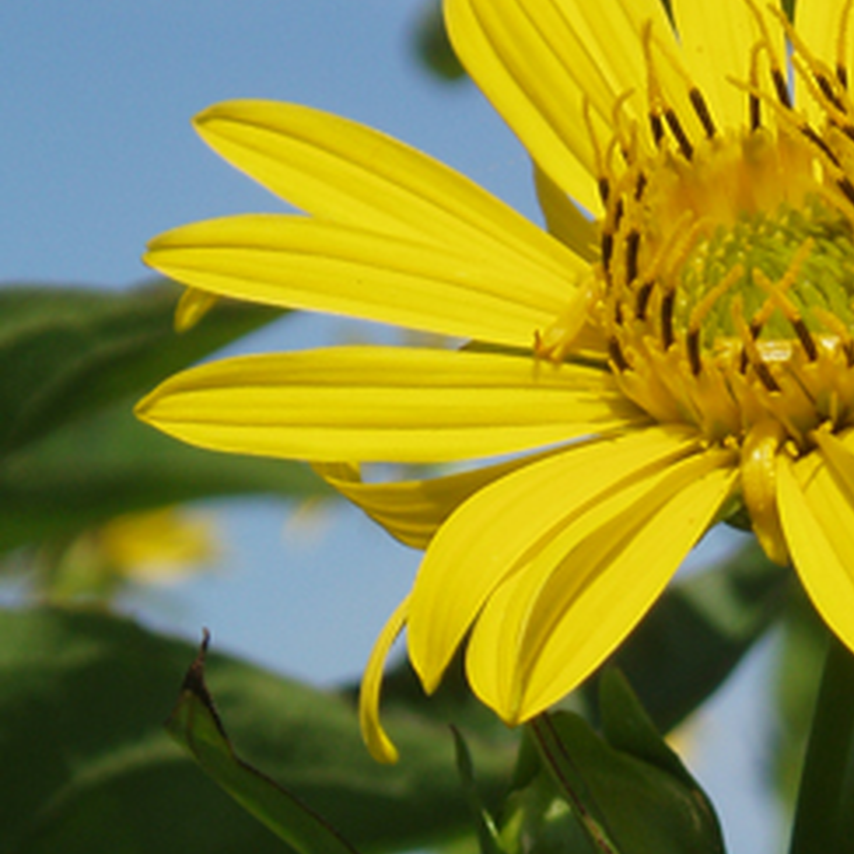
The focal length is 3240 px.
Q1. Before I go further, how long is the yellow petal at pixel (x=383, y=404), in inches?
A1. 1.1

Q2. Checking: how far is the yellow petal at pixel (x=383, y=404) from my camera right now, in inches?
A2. 7.1

